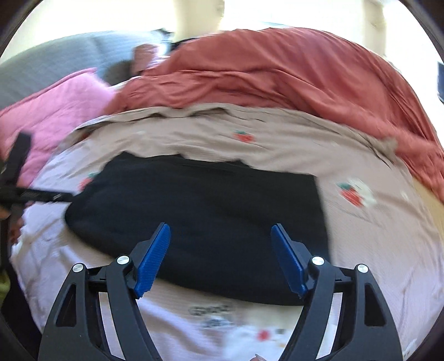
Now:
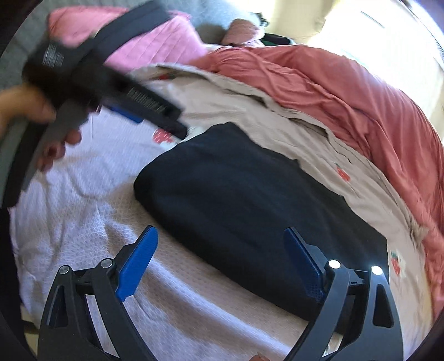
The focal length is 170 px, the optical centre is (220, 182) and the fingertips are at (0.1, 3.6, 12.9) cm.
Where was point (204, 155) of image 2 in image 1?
[97, 186]
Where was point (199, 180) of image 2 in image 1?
[95, 204]
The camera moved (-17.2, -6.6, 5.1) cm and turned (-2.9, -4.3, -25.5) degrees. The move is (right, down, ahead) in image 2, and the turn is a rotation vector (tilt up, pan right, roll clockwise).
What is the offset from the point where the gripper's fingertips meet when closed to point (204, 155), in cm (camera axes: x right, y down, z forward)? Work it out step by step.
Match in image 1: (97, 186)
Lens distortion: too large to triangulate
Estimated depth ≈ 22.7 cm
Right of the camera = (x - centre x) × depth / focal length = (204 - 220) × 22.7 / 170 = -2.1 cm
Down from the camera = (y - centre y) × depth / focal length = (155 - 182) × 22.7 / 170 = -3.6 cm
From the fingertips = (right, down, depth) - fingertips = (-2.1, -3.6, 22.7) - (0.1, 3.6, 12.9) = (-2.2, -7.2, 9.8) cm
If I closed now, would that point be between the fingertips? no
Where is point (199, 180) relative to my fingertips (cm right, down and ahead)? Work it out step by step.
Match in image 1: (95, 204)
Lens distortion: too large to triangulate
Estimated depth ≈ 20.1 cm
Right of the camera = (x - centre x) × depth / focal length = (199 - 220) × 20.1 / 170 = -2.5 cm
Down from the camera = (y - centre y) × depth / focal length = (180 - 182) × 20.1 / 170 = -0.2 cm
From the fingertips = (right, down, depth) - fingertips = (-2.5, -0.2, 20.1) - (0.1, 3.6, 12.9) = (-2.6, -3.8, 7.2) cm
If I closed now, would that point be between the fingertips? no
